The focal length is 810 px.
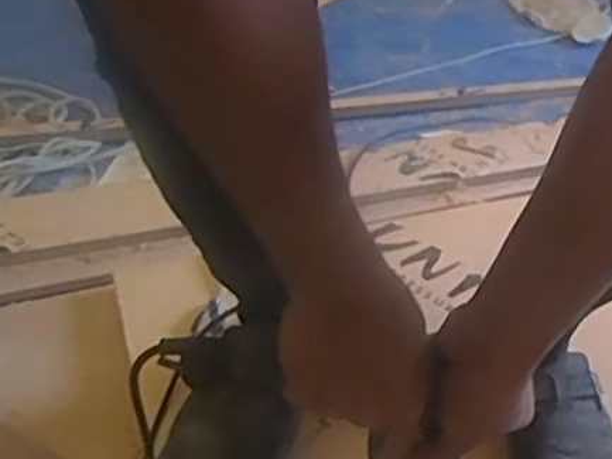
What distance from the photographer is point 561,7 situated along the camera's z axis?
1615mm

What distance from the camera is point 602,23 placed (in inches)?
63.09

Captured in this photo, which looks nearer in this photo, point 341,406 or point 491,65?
point 341,406

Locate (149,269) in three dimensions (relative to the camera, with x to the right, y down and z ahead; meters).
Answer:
(-0.179, 0.047, 0.965)

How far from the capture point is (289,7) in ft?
1.143

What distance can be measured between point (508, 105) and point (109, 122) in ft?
2.096

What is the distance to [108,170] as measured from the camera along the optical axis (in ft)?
3.912

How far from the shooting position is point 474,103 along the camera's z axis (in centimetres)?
134.9

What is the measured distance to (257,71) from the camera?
0.343 meters

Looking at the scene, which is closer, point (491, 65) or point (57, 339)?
point (57, 339)

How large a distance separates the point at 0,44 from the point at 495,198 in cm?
88.7

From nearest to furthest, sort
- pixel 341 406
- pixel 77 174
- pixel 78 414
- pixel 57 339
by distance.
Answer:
pixel 341 406
pixel 78 414
pixel 57 339
pixel 77 174

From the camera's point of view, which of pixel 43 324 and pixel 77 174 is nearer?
pixel 43 324

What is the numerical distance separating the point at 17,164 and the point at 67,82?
30.0cm

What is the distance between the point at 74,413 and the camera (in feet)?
2.691

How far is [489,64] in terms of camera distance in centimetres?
145.8

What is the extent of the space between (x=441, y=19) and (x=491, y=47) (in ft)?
0.461

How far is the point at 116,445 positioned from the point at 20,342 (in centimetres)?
18.3

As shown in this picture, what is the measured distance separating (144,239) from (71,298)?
0.128 m

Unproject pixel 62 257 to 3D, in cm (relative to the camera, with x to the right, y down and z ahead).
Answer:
(-28.7, 3.5, 101.1)

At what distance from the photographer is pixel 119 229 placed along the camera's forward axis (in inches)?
41.24

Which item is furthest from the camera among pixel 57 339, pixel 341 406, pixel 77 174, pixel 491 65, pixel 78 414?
pixel 491 65

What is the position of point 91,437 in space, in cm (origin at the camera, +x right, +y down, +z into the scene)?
(-20.5, 20.1, 80.1)
